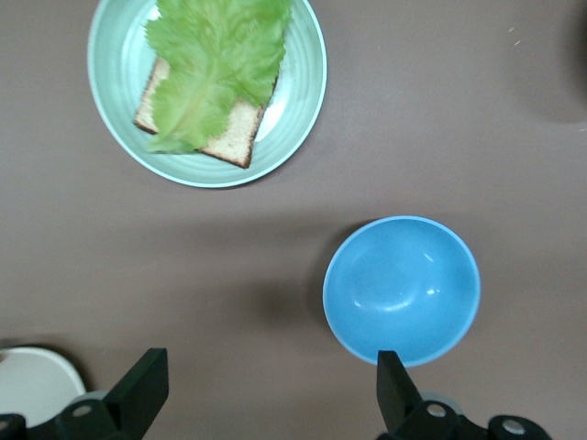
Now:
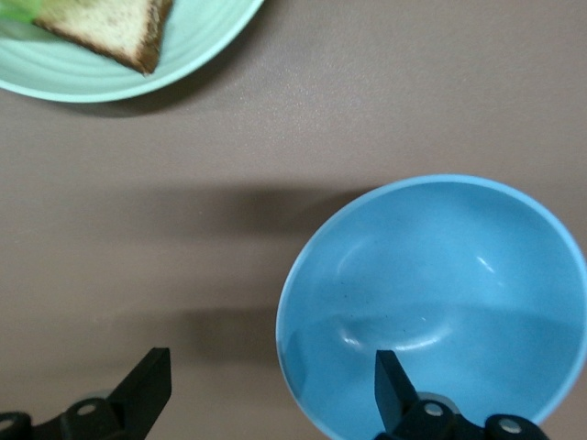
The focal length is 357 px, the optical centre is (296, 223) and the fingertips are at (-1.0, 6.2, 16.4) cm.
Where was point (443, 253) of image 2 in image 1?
[408, 255]
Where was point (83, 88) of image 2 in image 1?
[214, 178]
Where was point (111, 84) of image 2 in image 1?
[228, 175]
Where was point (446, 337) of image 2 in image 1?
[411, 303]
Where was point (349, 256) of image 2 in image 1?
[358, 258]
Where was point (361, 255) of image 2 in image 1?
[364, 257]
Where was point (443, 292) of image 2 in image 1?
[409, 277]
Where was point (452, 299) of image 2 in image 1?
[414, 280]
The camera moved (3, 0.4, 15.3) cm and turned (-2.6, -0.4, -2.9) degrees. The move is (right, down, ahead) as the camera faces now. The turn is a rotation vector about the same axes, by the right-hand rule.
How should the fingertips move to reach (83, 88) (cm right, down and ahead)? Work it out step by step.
Same point in image 1: (214, 178)
Lens distortion: small
With the camera's turn undone = (214, 178) rotated by (2.6, 0.4, 2.9) degrees = (219, 157)
Disparity in x = 219 - 83 = 136 px
Pixels from centre = 219 - 296 = -77 px
Depth = (focal length · move right - pixels from centre · move ahead) / disparity = (357 · 3 - (-77) · 15.3) / 136 = (1071 - (-1178.1)) / 136 = 2249.1 / 136 = 16.5 cm
Right of the camera ≈ -10.0 cm
Down from the camera ≈ -6.4 cm
Offset = (right, down, depth) - fingertips = (-10.0, -6.4, 16.5) - (-1.0, 6.2, 16.4) = (-9.0, -12.6, 0.1) cm
Between the fingers? no
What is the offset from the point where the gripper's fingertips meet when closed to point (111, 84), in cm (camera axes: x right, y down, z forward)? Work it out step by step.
Same point in image 1: (228, 175)
Lens distortion: small
With the camera's turn undone = (228, 175) rotated by (2.6, 0.4, 2.9) degrees = (233, 155)
Disparity in x = 233 - 111 = 122 px
Pixels from centre = 233 - 296 = -63 px
Depth = (focal length · move right - pixels from centre · move ahead) / disparity = (357 · 3 - (-63) · 15.3) / 122 = (1071 - (-963.9)) / 122 = 2034.9 / 122 = 16.7 cm
Right of the camera ≈ -8.8 cm
Down from the camera ≈ -6.6 cm
Offset = (right, down, depth) - fingertips = (-8.8, -6.6, 16.7) - (-1.0, 6.2, 16.4) = (-7.8, -12.8, 0.3) cm
Between the fingers? no
